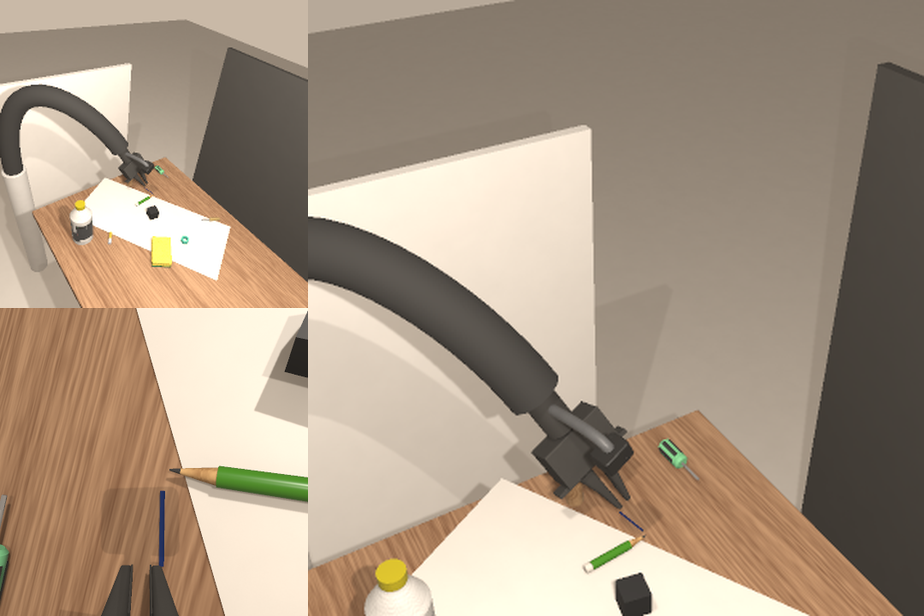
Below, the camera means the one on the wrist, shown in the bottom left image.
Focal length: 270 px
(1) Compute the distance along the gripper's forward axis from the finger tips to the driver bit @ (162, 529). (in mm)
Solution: Roughly 15 millimetres.
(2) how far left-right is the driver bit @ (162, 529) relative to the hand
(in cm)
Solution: Estimate: 1.2 centimetres right.
